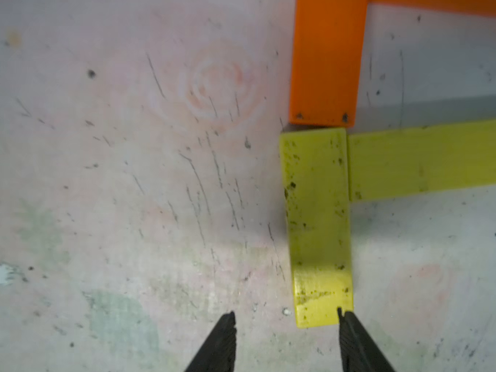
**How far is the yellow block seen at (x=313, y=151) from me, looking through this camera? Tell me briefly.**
Around 10.9 cm.

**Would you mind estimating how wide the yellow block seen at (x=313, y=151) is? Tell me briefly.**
Best guess: 2.9 cm.

